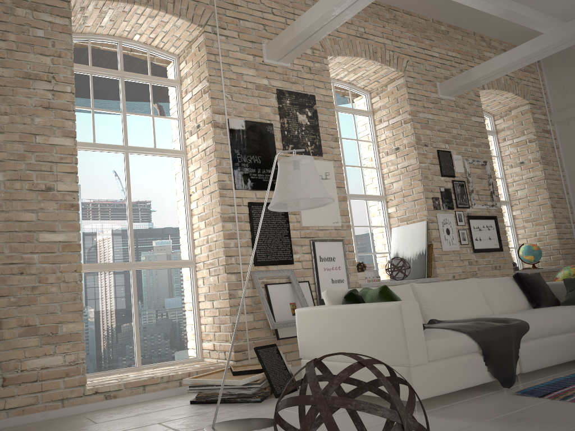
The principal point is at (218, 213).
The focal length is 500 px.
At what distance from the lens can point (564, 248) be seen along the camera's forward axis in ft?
27.2

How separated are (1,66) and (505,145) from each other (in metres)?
8.48

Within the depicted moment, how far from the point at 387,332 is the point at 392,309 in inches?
6.2

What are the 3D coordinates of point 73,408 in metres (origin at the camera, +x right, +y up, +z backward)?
(-1.16, -1.56, -4.00)

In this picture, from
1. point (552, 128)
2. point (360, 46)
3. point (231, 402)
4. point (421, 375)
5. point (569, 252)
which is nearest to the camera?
point (421, 375)

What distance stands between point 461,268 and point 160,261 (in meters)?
4.20

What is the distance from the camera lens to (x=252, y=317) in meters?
5.03

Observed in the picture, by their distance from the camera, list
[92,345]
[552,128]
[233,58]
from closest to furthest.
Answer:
1. [92,345]
2. [233,58]
3. [552,128]

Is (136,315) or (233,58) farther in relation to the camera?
(233,58)

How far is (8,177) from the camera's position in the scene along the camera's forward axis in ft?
13.6

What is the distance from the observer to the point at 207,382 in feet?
13.0

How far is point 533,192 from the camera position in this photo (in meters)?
8.60

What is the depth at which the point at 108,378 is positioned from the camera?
4697 mm

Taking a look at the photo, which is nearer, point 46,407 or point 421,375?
point 421,375

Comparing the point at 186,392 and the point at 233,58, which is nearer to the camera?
the point at 186,392

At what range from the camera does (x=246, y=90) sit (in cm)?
558

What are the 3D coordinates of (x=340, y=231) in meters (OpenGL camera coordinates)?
(1.42, -0.22, -5.86)

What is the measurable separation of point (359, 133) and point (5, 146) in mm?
5067

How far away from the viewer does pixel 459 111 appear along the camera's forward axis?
756 cm

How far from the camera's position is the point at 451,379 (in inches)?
127

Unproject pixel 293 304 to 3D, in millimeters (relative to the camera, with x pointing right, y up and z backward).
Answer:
(788, -957, -5230)

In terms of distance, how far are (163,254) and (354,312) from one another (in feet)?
8.29

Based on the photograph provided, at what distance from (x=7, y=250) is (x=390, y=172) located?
212 inches
